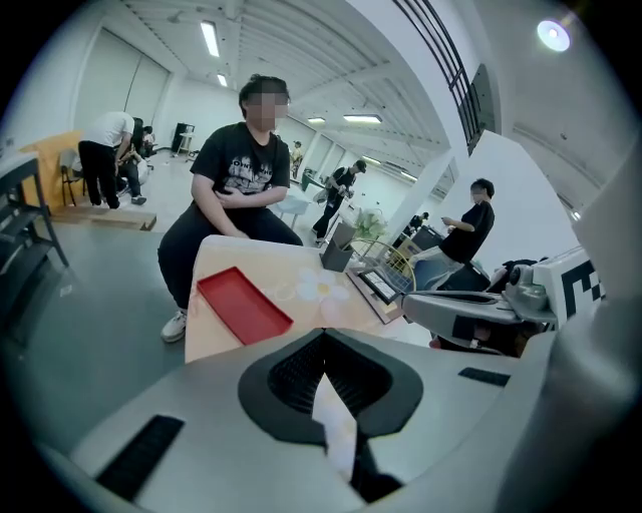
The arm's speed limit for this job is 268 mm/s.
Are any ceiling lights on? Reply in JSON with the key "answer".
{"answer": "yes"}
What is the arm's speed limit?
The arm's speed limit is 268 mm/s.
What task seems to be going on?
A robot gripper seems to be working at a small table, perhaps handling a flat, pale item.
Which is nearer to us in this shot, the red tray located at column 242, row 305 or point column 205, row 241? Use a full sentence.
Looking at the red tray located at column 242, row 305 and point column 205, row 241, the camera sits closer to the red tray located at column 242, row 305.
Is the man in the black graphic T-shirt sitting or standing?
He is sitting.
